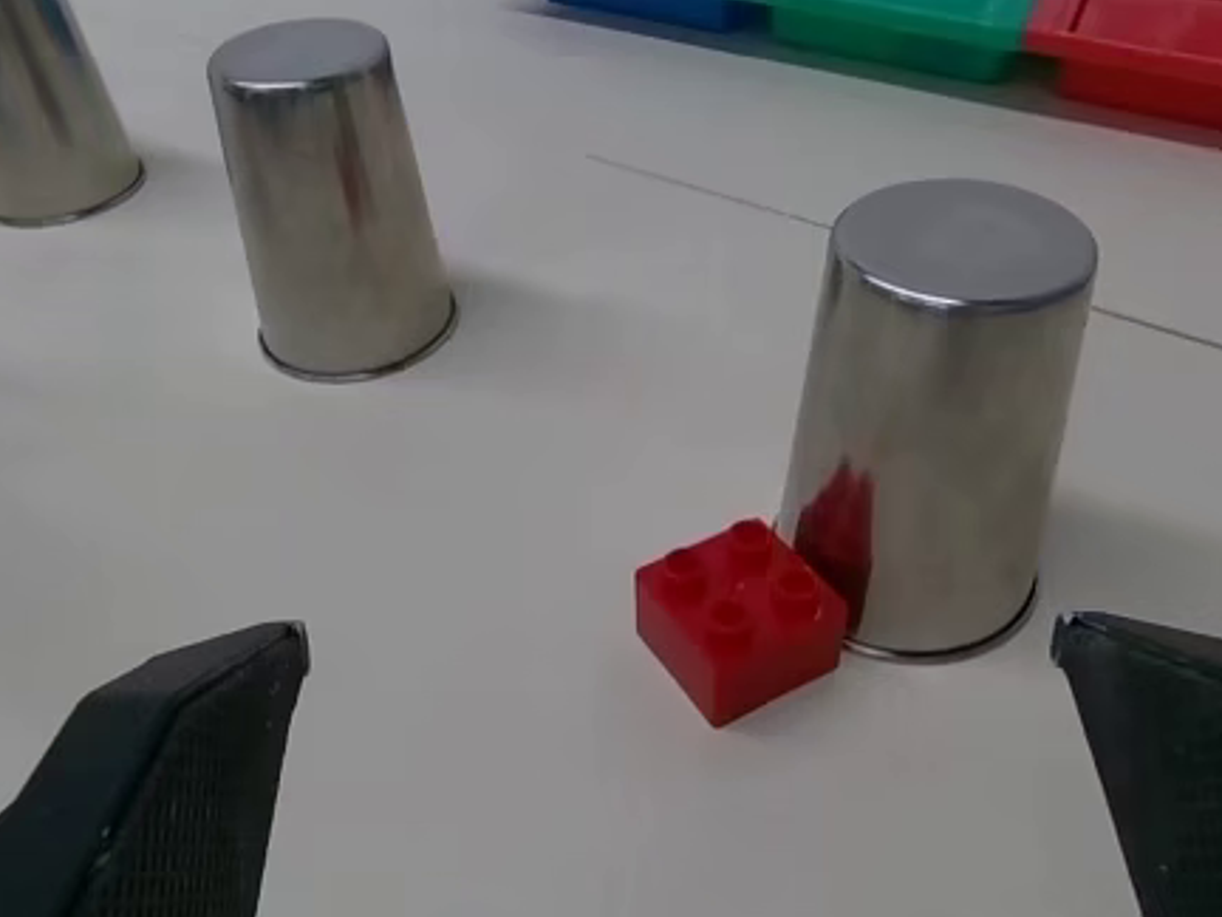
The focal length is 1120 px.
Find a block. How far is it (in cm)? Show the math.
Position in the image: (742, 618)
Edge pixels: (660, 658), (821, 575)
Apparent span = √((821 − 660)² + (658 − 575)²) = 181 px
Physical span ≈ 3.6 cm
Distance = focal length × physical span ÷ apparent span = 1120 × 3.6 ÷ 181 = 22.3 cm
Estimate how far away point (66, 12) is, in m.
0.380
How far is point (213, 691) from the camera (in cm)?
8.1
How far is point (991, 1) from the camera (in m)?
0.398
